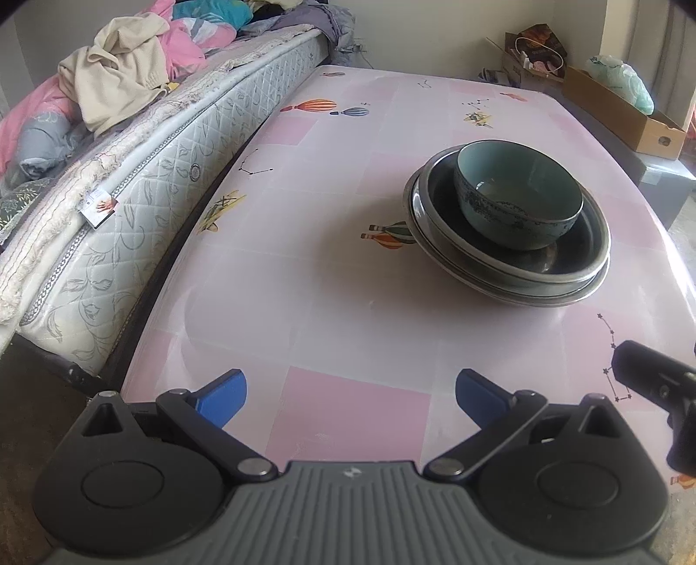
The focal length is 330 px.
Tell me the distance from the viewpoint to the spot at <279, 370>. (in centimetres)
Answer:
about 22.4 centimetres
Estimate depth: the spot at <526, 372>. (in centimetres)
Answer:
about 20.7 centimetres
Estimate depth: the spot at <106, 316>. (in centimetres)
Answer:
about 45.7 centimetres
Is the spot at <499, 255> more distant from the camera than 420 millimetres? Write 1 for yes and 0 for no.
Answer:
0
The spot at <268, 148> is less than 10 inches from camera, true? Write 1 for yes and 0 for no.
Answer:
0
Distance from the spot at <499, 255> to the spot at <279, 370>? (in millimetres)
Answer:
about 192 millimetres
